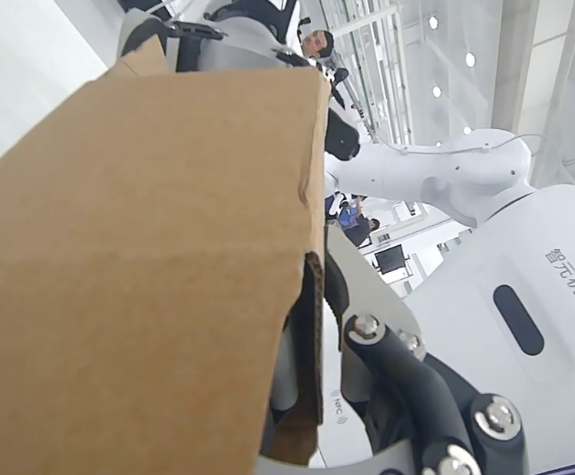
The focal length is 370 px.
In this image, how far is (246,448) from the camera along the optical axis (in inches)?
1.96

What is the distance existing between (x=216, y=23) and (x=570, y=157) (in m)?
6.507

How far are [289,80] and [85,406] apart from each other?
90 mm

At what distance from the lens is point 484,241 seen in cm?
37.9

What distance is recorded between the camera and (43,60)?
1.456ft

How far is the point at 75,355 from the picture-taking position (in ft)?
0.184

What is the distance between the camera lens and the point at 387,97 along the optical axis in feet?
19.805

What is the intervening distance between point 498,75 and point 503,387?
6.704 metres

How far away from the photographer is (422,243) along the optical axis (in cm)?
585.9

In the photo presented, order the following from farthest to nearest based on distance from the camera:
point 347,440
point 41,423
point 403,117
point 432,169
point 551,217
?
point 403,117, point 432,169, point 347,440, point 551,217, point 41,423

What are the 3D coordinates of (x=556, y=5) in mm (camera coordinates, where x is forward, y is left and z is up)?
(4065, -3318, 2875)

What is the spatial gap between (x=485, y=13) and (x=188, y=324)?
254.61 inches

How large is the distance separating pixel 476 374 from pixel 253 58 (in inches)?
13.07

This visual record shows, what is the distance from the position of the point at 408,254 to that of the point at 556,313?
593.4 centimetres

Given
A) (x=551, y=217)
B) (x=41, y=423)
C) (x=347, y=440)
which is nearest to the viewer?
(x=41, y=423)

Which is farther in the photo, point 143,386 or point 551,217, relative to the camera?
point 551,217

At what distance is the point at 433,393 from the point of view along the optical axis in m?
0.071

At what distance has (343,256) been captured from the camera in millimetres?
111

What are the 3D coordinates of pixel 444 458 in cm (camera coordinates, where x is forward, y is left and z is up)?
(5.9, -2.6, -3.7)

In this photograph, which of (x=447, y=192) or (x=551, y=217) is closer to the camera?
(x=551, y=217)

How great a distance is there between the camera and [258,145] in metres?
0.082

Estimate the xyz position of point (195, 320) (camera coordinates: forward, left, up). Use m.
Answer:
(0.056, 0.014, -0.013)

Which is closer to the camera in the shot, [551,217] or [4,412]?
[4,412]
